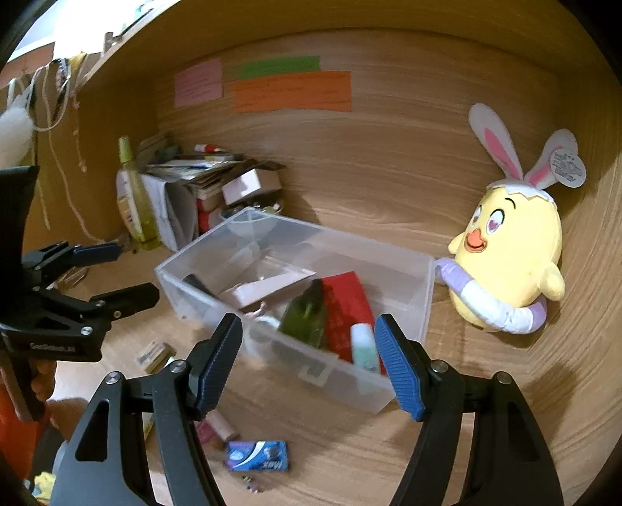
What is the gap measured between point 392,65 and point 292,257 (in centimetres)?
31.2

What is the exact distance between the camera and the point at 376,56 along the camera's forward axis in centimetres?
23.2

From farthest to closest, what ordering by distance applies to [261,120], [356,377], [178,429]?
[261,120] > [356,377] > [178,429]

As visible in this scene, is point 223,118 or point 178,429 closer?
point 178,429

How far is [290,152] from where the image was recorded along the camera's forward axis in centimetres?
37.1

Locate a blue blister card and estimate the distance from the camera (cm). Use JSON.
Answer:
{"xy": [257, 455], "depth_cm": 14.0}

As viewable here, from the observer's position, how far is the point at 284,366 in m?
0.195

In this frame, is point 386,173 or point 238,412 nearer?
point 238,412

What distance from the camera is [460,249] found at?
24.6 centimetres

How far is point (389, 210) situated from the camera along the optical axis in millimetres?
355

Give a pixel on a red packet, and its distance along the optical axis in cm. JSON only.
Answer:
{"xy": [346, 308], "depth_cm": 25.2}

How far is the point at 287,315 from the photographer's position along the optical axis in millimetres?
228

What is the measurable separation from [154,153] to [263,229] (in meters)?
0.334

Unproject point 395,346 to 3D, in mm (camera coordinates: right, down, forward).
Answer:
(36, 35, 88)

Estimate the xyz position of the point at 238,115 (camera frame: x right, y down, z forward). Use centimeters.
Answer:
(-12.4, -25.8, 36.5)

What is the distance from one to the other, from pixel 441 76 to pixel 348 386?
368mm

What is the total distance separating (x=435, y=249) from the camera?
350 millimetres

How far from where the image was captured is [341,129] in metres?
0.317

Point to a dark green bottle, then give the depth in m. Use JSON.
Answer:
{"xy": [305, 315], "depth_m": 0.225}

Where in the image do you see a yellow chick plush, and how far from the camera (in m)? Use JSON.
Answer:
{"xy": [509, 257], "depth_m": 0.172}

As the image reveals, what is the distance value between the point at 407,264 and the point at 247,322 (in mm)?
186
